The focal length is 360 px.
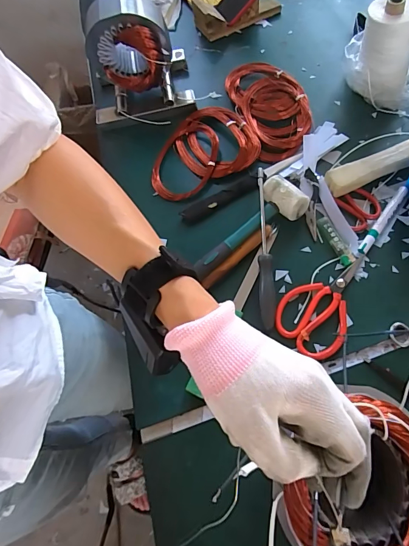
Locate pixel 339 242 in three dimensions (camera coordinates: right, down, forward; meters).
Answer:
(0.205, -0.049, 0.522)

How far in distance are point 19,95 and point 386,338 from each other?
1.586 ft

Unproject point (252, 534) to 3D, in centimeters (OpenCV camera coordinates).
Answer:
(5.4, 26.1, 41.9)

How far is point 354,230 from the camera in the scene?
0.527 metres

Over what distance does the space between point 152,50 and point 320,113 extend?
1.128 feet

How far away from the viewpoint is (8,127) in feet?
0.752

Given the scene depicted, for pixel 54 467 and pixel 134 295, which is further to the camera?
pixel 54 467

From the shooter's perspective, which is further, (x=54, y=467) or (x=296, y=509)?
(x=54, y=467)

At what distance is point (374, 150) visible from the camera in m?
0.551

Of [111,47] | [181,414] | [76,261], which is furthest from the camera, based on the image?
[76,261]

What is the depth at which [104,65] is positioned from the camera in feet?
1.998

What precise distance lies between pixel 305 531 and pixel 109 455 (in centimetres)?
73.0

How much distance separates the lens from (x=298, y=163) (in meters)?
0.588

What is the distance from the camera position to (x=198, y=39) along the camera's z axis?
0.753 meters

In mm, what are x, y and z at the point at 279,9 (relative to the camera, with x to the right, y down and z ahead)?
(177, -628, 736)

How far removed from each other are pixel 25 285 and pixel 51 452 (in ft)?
1.174

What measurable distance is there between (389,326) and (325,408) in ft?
1.029

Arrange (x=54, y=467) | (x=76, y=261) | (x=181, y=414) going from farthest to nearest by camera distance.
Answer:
(x=76, y=261)
(x=54, y=467)
(x=181, y=414)

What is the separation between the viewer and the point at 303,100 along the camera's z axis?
2.008ft

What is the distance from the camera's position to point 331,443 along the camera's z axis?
0.721ft

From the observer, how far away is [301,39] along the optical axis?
0.705 meters

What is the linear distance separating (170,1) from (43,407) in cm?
88.7

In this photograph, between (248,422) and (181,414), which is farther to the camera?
(181,414)
